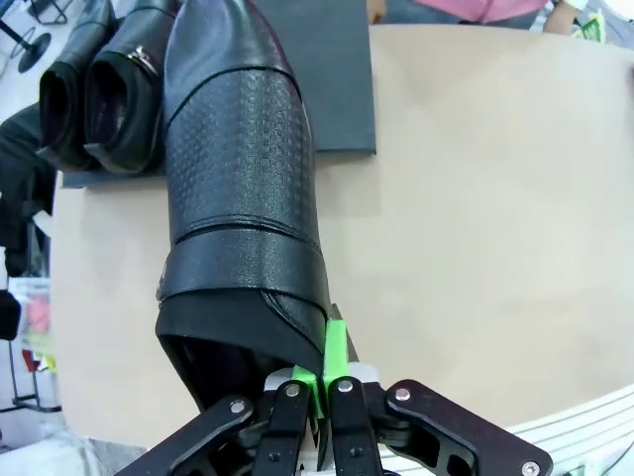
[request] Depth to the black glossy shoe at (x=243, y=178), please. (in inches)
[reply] 5.0 inches
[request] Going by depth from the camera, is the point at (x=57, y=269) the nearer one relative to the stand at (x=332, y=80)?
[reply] No
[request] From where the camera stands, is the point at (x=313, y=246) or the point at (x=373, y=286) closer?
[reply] The point at (x=313, y=246)
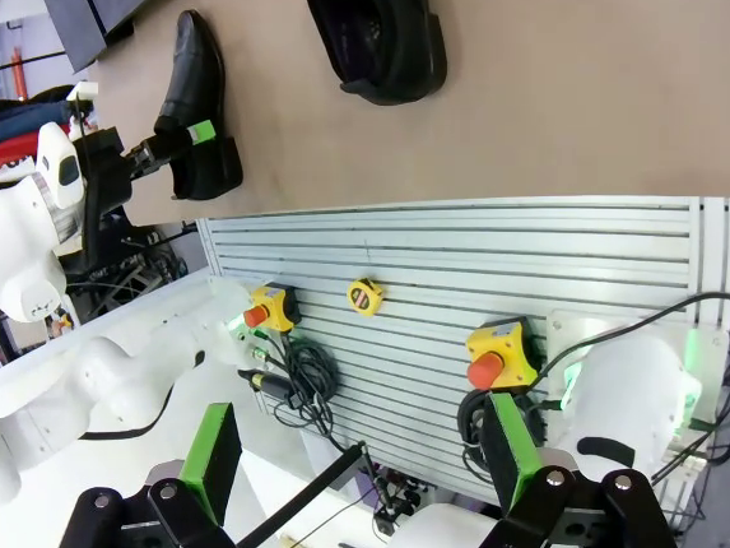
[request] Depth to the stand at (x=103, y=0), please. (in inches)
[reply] 23.1 inches
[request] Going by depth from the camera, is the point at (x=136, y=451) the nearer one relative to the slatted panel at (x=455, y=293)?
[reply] No
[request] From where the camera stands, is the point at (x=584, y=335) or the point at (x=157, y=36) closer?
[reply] The point at (x=584, y=335)
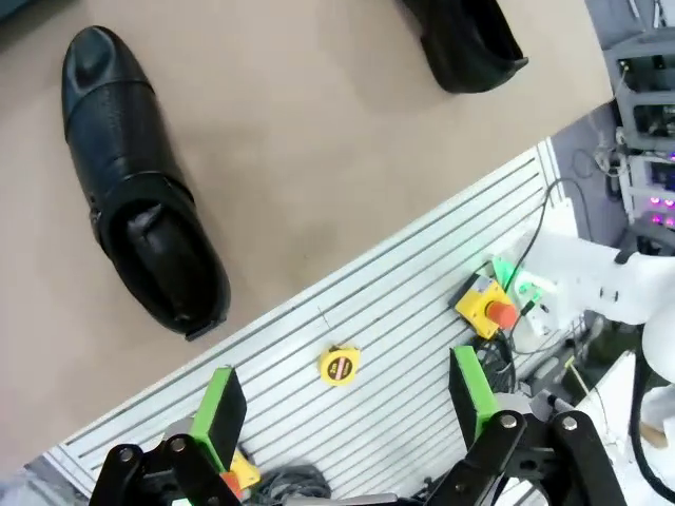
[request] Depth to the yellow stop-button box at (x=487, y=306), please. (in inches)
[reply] 22.7 inches
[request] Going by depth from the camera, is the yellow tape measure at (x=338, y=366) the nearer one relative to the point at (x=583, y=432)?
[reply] No
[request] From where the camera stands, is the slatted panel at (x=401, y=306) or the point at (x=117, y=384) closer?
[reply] The point at (x=117, y=384)
